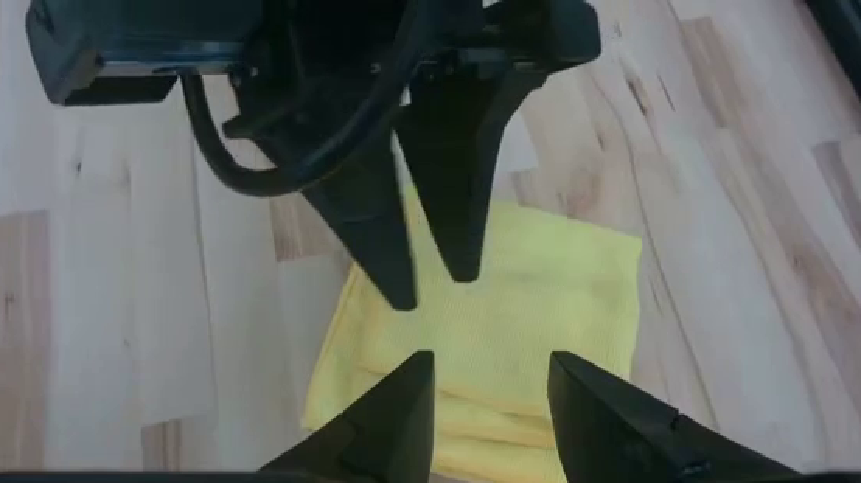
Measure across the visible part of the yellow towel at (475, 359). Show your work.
Physical size ≈ 16.2 cm
Endpoints: (441, 472), (522, 208)
Apparent size = √((522 - 441)² + (472 - 208)²) = 276 px
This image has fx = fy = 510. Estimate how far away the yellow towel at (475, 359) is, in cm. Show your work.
Distance = focal length · physical size / apparent size = 510 · 16.2 / 276 = 29.9 cm
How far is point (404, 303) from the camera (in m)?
0.171
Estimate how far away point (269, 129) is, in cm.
14.5
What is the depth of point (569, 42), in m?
0.183
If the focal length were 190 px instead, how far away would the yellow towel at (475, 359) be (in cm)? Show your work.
Distance = focal length · physical size / apparent size = 190 · 16.2 / 276 = 11.2 cm
